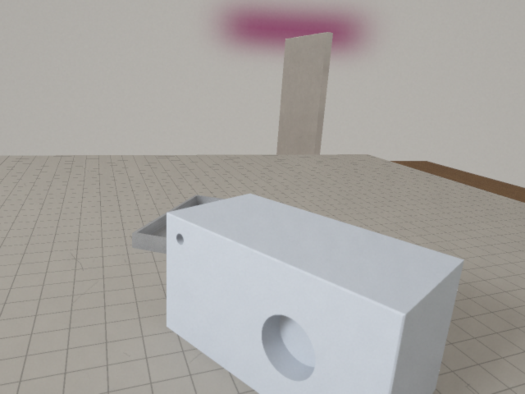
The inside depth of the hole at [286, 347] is 1 cm.
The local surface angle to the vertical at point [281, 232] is 90 deg.
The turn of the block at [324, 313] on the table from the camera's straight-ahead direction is 49 deg.
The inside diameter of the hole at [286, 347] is 2 cm.
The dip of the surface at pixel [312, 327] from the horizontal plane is 90 deg.
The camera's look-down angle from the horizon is 16 deg.
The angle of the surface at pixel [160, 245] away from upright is 0 deg.
